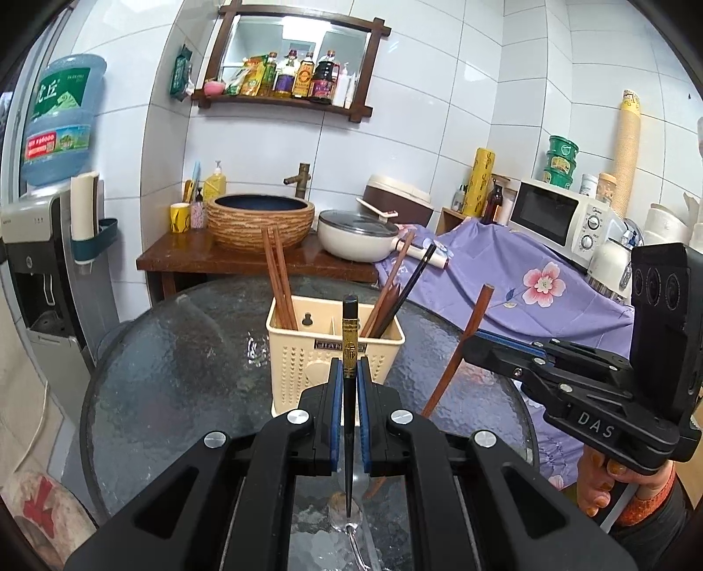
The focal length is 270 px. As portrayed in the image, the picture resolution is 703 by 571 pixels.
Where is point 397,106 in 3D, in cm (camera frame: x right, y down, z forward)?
(21.5, -87.3, 101.3)

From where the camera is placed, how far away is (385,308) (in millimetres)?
318

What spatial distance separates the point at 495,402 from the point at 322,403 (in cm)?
45.9

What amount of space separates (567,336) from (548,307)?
12.2 cm

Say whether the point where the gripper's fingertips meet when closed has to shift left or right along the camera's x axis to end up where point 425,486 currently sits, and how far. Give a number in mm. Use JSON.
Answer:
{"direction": "right", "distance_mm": 18}

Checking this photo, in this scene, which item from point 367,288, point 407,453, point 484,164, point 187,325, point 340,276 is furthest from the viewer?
point 484,164

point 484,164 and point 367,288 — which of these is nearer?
point 367,288

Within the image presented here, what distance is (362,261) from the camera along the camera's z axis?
888 millimetres

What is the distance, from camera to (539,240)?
2.772ft

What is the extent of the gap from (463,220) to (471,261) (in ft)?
1.141

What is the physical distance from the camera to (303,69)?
0.778 meters

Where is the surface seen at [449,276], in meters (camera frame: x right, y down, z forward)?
(0.329, -0.061, 0.857)

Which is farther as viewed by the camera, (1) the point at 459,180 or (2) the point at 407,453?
(1) the point at 459,180

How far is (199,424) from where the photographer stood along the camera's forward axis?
0.932 ft

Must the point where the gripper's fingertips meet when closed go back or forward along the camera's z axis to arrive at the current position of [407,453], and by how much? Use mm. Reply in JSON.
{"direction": "back", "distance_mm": 63}

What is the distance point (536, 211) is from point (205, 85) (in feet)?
4.634

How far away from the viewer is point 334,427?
7.9 centimetres

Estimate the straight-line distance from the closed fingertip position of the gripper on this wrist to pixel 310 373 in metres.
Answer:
0.167

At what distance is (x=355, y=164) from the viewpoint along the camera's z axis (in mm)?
1118

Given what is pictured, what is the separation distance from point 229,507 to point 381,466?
45 millimetres

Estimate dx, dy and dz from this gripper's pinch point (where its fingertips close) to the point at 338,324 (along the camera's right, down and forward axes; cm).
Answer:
(-1.5, 0.2, 20.1)

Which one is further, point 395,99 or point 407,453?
point 395,99

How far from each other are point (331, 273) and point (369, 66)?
3.087 ft

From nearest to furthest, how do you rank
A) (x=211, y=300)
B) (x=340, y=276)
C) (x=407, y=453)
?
(x=407, y=453), (x=211, y=300), (x=340, y=276)

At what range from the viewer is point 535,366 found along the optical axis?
0.378ft

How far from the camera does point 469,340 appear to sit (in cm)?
15.2

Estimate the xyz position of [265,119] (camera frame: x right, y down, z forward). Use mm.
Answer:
(-359, -741, 922)
